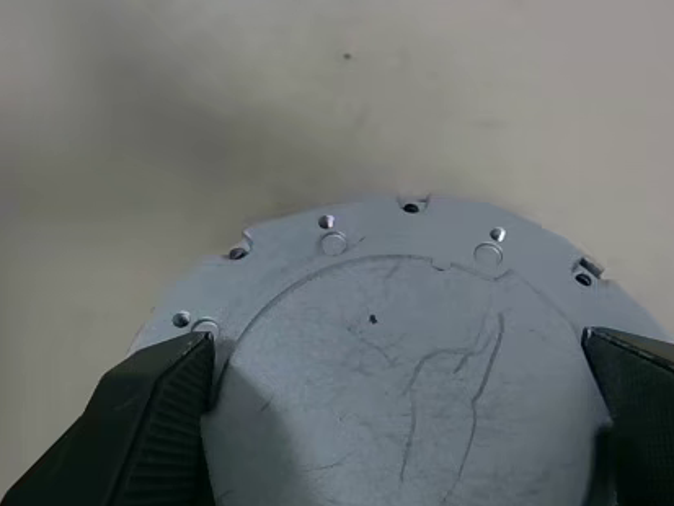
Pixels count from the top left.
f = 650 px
Question: Say the depth of the lid at (407, 436).
[A] 0.047m
[B] 0.090m
[C] 0.172m
Answer: [B]

Question: Estimate how far from the lens the surface at (328, 306) is.
[A] 0.047m
[B] 0.100m
Answer: [B]

Question: Compute the depth of the surface at (141, 340) in camera coordinates.
[A] 0.465m
[B] 0.100m
[C] 0.216m
Answer: [B]

Question: I'd like the distance from the camera to the surface at (655, 446).
[A] 0.041m
[B] 0.078m
[C] 0.011m
[D] 0.021m
Answer: [B]

Question: Of the surface at (181, 5) and the surface at (516, 467), which has the smaller depth?
[A] the surface at (181, 5)
[B] the surface at (516, 467)
Answer: [B]

Question: Tell me the distance from the viewpoint to the surface at (443, 273).
[A] 0.104m
[B] 0.189m
Answer: [A]

